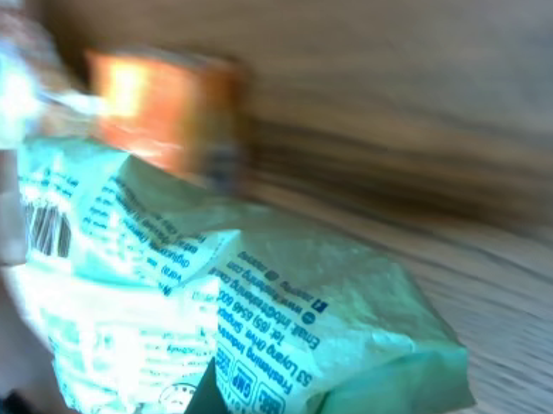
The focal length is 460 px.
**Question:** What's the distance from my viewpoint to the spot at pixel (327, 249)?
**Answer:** 8.8 cm

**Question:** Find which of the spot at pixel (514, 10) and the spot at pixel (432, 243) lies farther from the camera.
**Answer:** the spot at pixel (432, 243)

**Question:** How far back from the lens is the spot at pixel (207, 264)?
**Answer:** 8.7 cm

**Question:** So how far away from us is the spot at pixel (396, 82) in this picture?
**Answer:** 12.6 cm

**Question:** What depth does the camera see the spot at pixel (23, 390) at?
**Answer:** 51.2 cm

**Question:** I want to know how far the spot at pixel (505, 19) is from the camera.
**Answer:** 10.4 cm

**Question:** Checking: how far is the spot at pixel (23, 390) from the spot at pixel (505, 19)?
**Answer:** 58.0 cm

